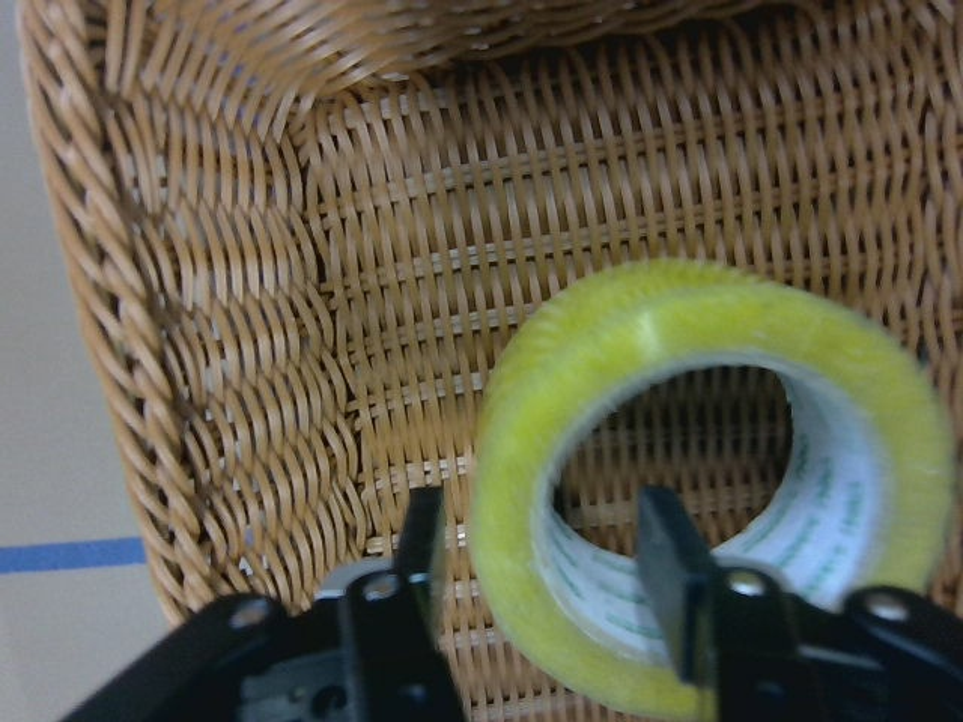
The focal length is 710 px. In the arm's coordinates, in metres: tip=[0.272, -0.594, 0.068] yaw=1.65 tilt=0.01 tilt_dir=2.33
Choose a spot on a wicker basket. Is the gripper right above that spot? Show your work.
Wicker basket: pixel (226, 378)
Where the gripper would land: (544, 529)
Gap right in the picture ≈ -0.077 m
Gap up in the picture ≈ 0.031 m
Picture right, in the arm's axes = (cos(yaw), sin(yaw)) = (cos(1.65), sin(1.65)) = (-0.079, 0.997)
Picture up, in the arm's axes = (-sin(yaw), cos(yaw)) = (-0.997, -0.079)
Move = gap right × picture right + gap up × picture up = -0.077 × (-0.079, 0.997) + 0.031 × (-0.997, -0.079) = (-0.025, -0.079) m
Goal = tip + move = (0.272, -0.594) + (-0.025, -0.079) = (0.247, -0.673) m
Length of the move = √((-0.025)² + (-0.079)²) = 0.083 m
Lined up (within 0.02 m)? 0.083 ≥ 0.02, so no
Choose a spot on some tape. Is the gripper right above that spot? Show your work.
Tape: pixel (724, 346)
Where the gripper would land: (544, 529)
Gap right in the picture ≈ 0.037 m
Gap up in the picture ≈ 0.042 m
Picture right, in the arm's axes = (cos(yaw), sin(yaw)) = (cos(1.65), sin(1.65)) = (-0.079, 0.997)
Picture up, in the arm's axes = (-sin(yaw), cos(yaw)) = (-0.997, -0.079)
Move = gap right × picture right + gap up × picture up = 0.037 × (-0.079, 0.997) + 0.042 × (-0.997, -0.079) = (-0.045, 0.034) m
Goal = tip + move = (0.272, -0.594) + (-0.045, 0.034) = (0.227, -0.560) m
Length of the move = √((-0.045)² + 0.034²) = 0.056 m
Lined up (within 0.02 m)? 0.056 ≥ 0.02, so no
